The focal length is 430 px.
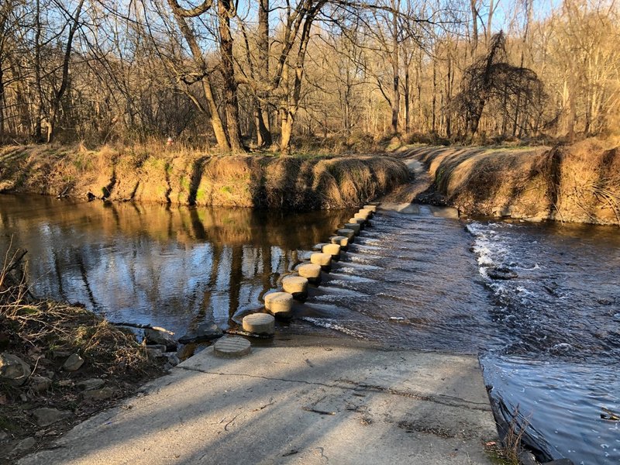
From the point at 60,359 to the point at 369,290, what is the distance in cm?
426

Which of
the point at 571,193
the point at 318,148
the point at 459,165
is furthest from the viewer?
the point at 318,148

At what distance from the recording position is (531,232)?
10.6m

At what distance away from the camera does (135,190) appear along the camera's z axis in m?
16.2

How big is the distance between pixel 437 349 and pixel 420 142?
24.2 meters

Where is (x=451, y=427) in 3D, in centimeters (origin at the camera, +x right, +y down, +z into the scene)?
(95, 131, 288)

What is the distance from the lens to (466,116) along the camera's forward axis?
907 inches

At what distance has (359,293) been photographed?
21.3 ft

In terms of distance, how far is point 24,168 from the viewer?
1834cm

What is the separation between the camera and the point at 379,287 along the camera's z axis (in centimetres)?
677

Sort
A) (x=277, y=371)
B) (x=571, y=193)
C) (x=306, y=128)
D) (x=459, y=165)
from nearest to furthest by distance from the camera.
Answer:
(x=277, y=371)
(x=571, y=193)
(x=459, y=165)
(x=306, y=128)

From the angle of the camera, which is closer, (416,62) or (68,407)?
(68,407)

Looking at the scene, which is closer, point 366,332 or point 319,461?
point 319,461

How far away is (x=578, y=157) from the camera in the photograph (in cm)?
1184

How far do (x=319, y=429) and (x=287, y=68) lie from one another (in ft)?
44.2

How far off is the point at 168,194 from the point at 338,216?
666 cm

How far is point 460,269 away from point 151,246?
6.46m

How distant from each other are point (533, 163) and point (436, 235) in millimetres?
4589

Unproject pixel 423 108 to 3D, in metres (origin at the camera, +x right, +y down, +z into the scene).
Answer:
(10.74, -11.77, 40.62)

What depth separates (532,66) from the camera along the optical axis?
32344 millimetres

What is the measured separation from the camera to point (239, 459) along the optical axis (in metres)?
2.58

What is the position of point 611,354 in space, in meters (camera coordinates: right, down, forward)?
(3.20, 1.30, 4.56)

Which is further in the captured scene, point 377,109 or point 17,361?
point 377,109
